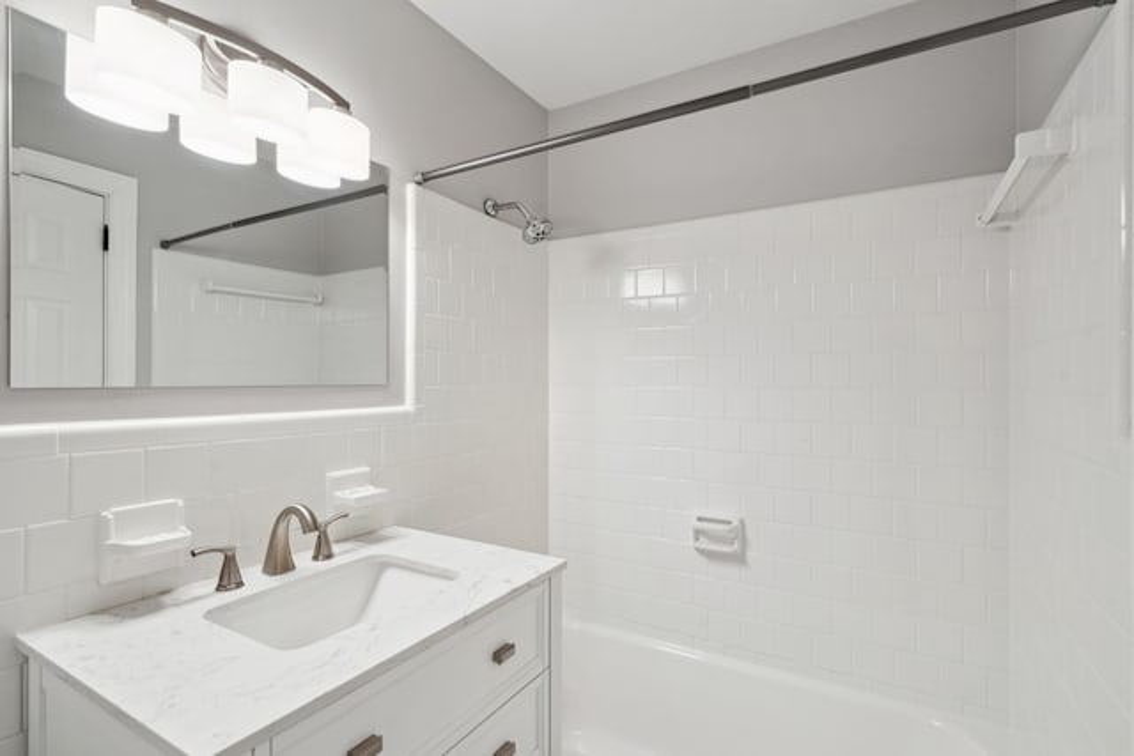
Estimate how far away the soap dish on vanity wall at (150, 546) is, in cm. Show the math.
Endpoints: (99, 541), (191, 541)
Actual span ≈ 17.3 cm
Span in pixels = 191 − 99 = 92 px
Focal length ≈ 560 px
Distance = focal length × actual span / span in pixels = 560 × 17.3 / 92 = 105.3 cm
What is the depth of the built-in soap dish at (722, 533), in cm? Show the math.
Endpoints: (691, 536), (745, 536)
Actual span ≈ 18.7 cm
Span in pixels = 745 − 691 = 54 px
Distance = focal length × actual span / span in pixels = 560 × 18.7 / 54 = 193.9 cm
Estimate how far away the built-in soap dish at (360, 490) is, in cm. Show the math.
Endpoints: (325, 491), (388, 491)
Actual span ≈ 16.2 cm
Span in pixels = 388 − 325 = 63 px
Distance = focal length × actual span / span in pixels = 560 × 16.2 / 63 = 144.0 cm
